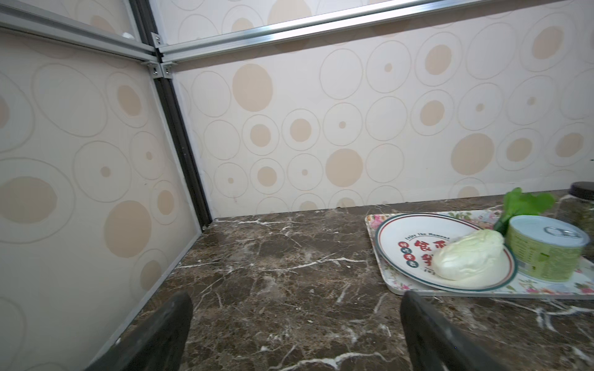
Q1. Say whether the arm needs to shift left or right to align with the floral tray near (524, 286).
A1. Right.

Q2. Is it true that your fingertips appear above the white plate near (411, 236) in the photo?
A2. No.

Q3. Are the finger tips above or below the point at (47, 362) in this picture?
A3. Above.

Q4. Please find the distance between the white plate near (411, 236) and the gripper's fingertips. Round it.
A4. About 40 cm.

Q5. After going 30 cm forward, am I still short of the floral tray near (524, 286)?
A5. No.

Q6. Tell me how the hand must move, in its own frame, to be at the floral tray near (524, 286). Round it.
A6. 33 cm to the right; 17 cm down; 14 cm forward.

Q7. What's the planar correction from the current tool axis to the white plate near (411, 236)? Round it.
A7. 24 cm to the right; 18 cm down.

